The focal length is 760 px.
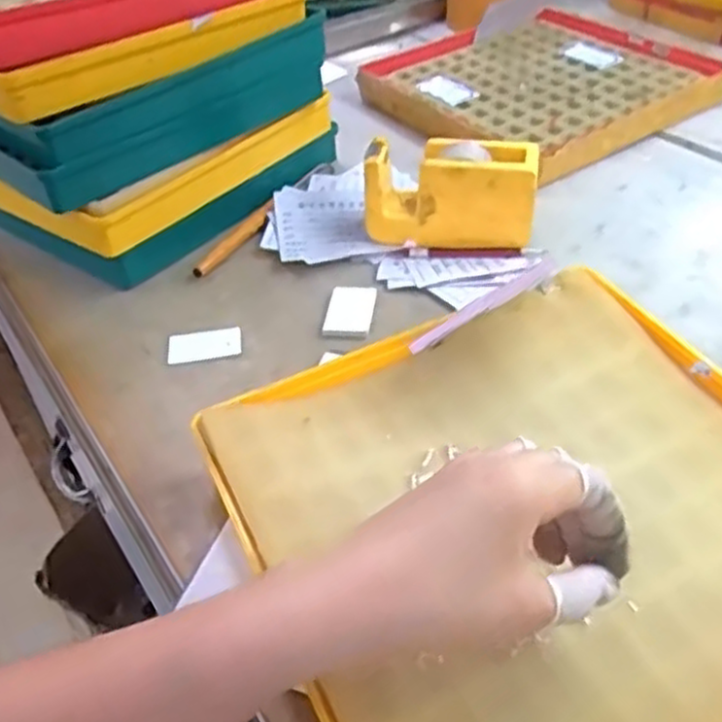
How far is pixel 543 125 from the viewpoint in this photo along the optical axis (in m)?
0.722

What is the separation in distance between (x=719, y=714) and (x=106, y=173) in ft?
1.618

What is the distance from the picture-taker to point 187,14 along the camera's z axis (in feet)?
1.871

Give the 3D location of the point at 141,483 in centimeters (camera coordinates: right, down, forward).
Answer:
(-12.8, 7.2, 44.6)

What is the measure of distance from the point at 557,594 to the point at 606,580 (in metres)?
0.030

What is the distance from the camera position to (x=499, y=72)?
0.821 m

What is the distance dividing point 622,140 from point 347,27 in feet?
1.418

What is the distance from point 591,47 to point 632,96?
5.27 inches

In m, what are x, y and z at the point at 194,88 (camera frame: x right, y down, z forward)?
(-0.125, -0.205, 0.572)

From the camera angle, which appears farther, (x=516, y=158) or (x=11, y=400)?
(x=11, y=400)

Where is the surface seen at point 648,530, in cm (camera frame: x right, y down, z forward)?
(13.8, 8.1, 37.0)

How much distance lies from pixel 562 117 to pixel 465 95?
0.107 metres

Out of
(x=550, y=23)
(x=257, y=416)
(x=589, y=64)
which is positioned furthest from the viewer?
(x=550, y=23)

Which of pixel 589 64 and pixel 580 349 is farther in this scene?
pixel 589 64

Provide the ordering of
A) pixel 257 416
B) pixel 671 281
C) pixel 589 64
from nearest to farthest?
pixel 257 416
pixel 671 281
pixel 589 64

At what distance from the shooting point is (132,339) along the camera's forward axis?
54.8 centimetres

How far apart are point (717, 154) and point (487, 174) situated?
283mm

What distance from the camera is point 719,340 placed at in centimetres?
51.8

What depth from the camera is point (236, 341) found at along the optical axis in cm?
53.9

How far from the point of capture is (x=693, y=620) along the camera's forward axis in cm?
33.7

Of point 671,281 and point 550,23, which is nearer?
point 671,281

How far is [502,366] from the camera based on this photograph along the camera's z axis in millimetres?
451

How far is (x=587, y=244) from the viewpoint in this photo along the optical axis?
2.002ft
